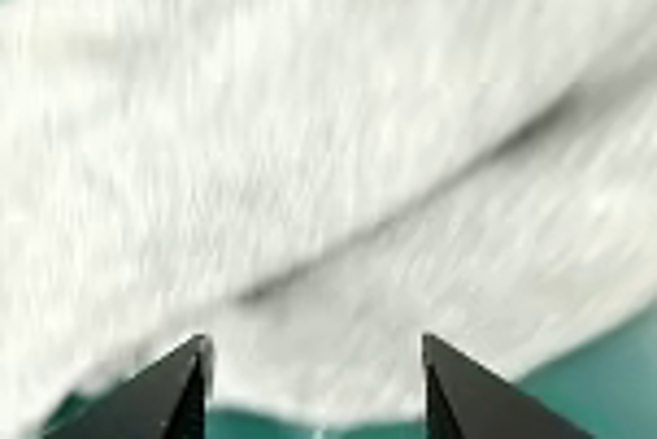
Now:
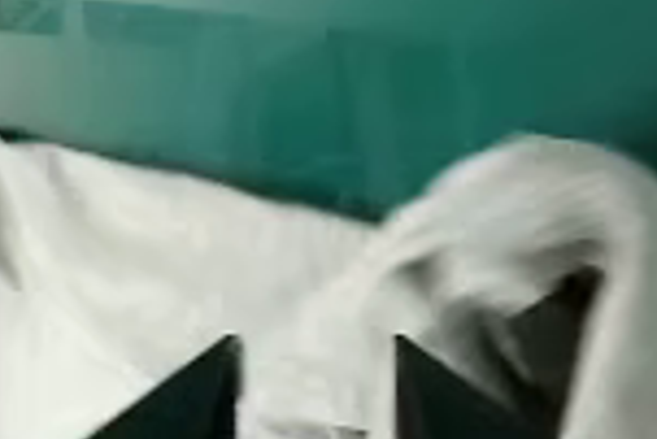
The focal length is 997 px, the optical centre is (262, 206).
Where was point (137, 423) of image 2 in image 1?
on the gripper
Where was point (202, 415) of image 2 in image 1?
on the gripper
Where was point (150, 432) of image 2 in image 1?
on the gripper
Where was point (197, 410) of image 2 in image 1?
on the gripper
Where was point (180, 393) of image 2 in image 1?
on the gripper
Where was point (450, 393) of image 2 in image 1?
on the gripper
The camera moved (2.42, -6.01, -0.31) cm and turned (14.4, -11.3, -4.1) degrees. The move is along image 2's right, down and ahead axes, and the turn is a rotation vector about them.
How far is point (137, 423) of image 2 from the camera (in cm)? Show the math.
Match in image 1: it moves with the camera, so can't triangulate
Depth: about 15.3 cm
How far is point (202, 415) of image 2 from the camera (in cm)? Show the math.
Match in image 1: it moves with the camera, so can't triangulate
Depth: about 16.1 cm
